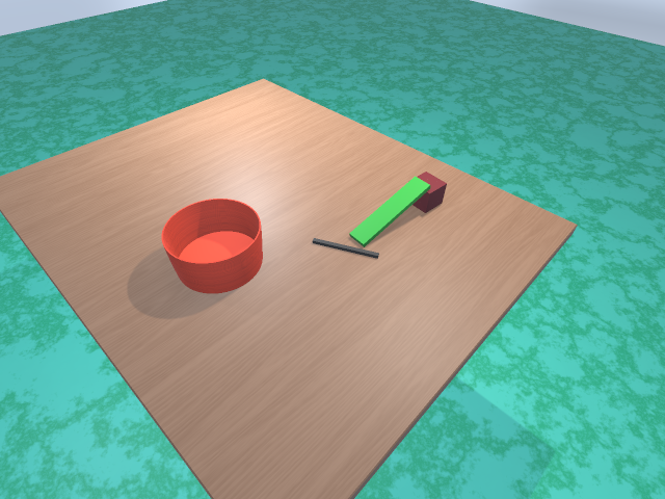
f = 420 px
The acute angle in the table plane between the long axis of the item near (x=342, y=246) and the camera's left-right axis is 18°.
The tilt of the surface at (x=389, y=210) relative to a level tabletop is 17°.
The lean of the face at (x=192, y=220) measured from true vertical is 4°.
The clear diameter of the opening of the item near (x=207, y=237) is 17 centimeters.
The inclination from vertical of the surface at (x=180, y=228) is 3°.
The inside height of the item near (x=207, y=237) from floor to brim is 8 centimeters.
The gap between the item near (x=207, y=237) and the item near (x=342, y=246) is 10 centimeters.
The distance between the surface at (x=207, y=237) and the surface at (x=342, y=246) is 27 centimeters.
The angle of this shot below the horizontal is 45°.
